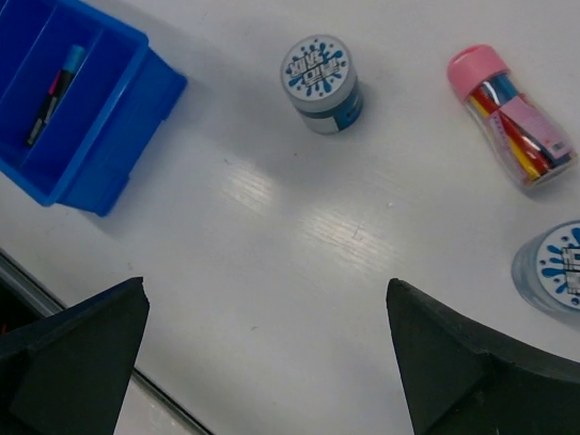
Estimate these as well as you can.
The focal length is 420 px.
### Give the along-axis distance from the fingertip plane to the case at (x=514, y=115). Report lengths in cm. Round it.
20 cm.

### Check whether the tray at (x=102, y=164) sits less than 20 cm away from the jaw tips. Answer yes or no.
No.

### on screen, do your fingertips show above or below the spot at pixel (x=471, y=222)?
Below.

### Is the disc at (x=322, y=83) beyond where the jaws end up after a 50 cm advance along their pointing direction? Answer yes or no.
No.

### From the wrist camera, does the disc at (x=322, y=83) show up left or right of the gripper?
Right.

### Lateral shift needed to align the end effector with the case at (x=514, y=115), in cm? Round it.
Right by 19 cm.

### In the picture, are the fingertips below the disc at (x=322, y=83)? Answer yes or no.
Yes.

